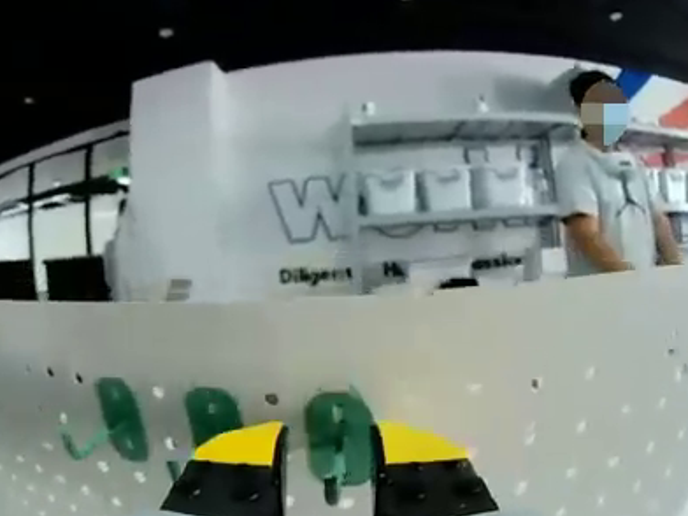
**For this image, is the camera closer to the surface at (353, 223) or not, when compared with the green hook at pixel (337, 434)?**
Nope

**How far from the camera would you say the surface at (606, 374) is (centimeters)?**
Approx. 12.3 cm

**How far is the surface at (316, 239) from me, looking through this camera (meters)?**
Approx. 2.626 m

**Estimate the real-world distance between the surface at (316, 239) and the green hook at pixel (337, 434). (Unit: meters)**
Approx. 2.509 m

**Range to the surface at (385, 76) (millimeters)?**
Approx. 2512 mm

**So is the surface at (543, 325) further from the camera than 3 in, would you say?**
Yep

